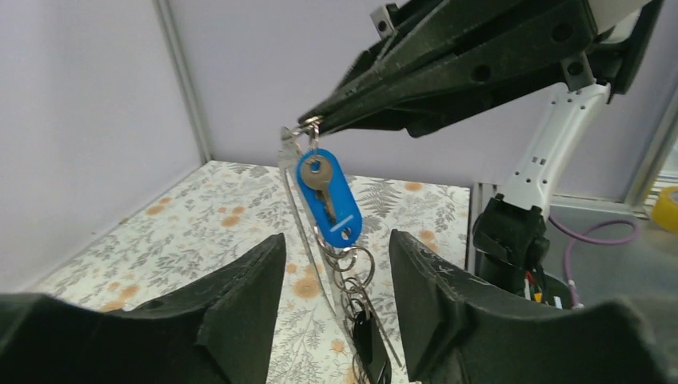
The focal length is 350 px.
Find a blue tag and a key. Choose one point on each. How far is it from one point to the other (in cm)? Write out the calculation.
Blue tag: pixel (340, 232), depth ≈ 14.9 cm
Key: pixel (317, 171), depth ≈ 14.7 cm
Gap across the image ≈ 2.8 cm
Depth gap = 14.9 - 14.7 = 0.2 cm
Straight-line distance = √(gap across the image² + depth gap²) = √(2.8² + 0.2²) = 2.8 cm
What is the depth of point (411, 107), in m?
0.173
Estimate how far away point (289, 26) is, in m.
0.742
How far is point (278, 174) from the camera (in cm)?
88.8
